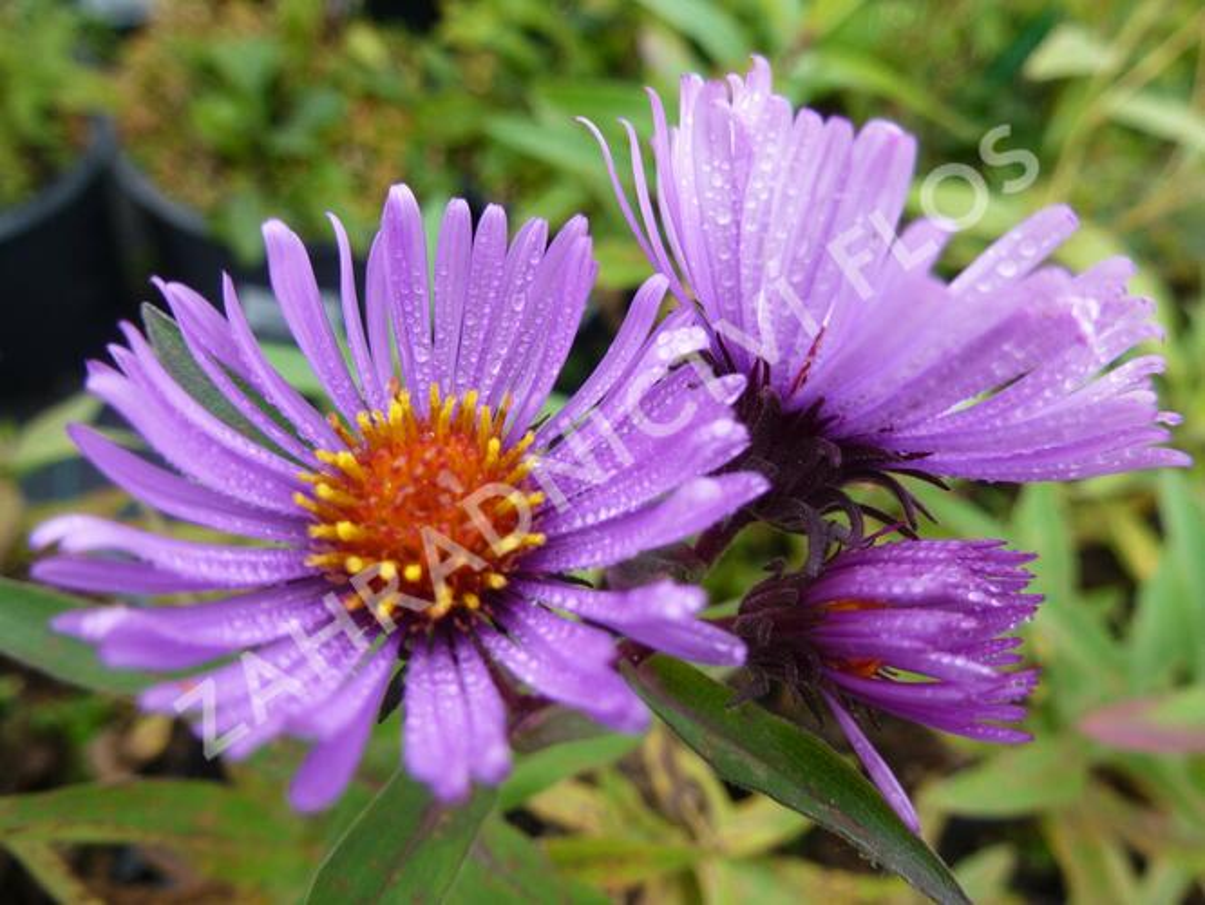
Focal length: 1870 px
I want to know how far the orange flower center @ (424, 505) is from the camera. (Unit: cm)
10.8
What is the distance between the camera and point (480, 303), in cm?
10.4
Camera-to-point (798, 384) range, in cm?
9.8
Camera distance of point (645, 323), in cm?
9.8
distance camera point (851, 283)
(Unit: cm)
9.3
